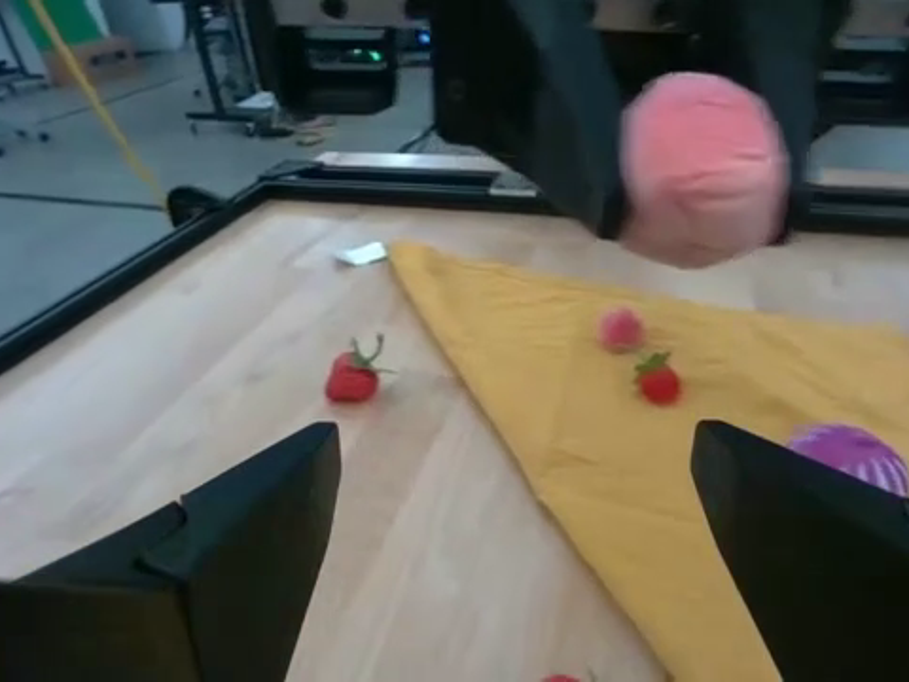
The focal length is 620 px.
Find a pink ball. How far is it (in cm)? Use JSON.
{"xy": [701, 154], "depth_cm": 9.0}
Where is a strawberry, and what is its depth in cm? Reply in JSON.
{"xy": [659, 387], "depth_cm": 37.5}
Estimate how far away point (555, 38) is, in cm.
11.2
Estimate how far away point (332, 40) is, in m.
0.163
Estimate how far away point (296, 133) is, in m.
3.820
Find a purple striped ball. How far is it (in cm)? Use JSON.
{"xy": [841, 446], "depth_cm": 28.4}
